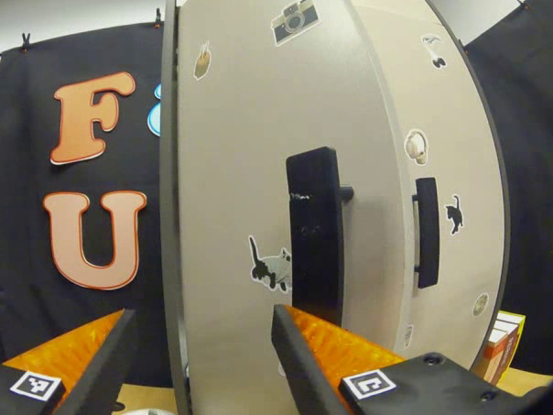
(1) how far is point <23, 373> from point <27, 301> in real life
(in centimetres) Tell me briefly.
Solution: Taking depth into account, point <27, 301> and point <23, 373> are 85.8 cm apart.
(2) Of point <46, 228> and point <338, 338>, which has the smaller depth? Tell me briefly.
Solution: For point <46, 228> versus point <338, 338>, closer to the camera is point <338, 338>.
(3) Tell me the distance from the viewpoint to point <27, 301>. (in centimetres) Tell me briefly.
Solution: In this image, the depth of point <27, 301> is roughly 58.5 cm.
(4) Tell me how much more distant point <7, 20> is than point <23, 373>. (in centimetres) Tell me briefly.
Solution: Along the optical axis, point <7, 20> is offset behind point <23, 373> by 62.7 cm.
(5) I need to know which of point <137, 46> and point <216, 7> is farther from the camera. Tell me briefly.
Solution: Comparing point <216, 7> and point <137, 46>, the more distant object is point <137, 46>.
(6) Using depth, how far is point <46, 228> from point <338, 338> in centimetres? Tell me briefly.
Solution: A string stretched from point <46, 228> to point <338, 338> would measure 82.7 cm.
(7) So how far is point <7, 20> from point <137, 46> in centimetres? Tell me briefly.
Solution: Measured point to point, point <7, 20> and point <137, 46> are 95.4 cm apart.
